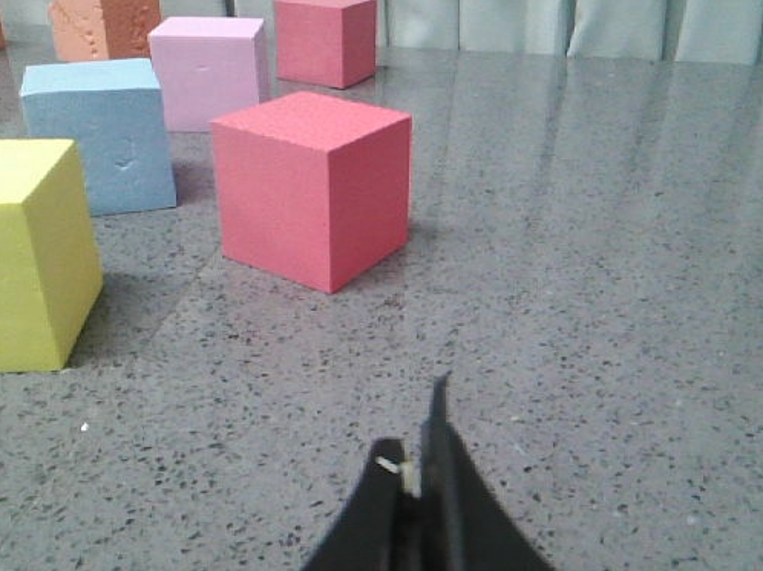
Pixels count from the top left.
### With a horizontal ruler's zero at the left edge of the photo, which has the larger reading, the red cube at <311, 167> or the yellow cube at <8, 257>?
the red cube

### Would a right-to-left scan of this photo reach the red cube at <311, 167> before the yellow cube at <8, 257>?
yes

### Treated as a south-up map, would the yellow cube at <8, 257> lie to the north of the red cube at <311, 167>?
yes

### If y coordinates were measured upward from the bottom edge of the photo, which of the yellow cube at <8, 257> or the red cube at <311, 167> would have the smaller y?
the yellow cube

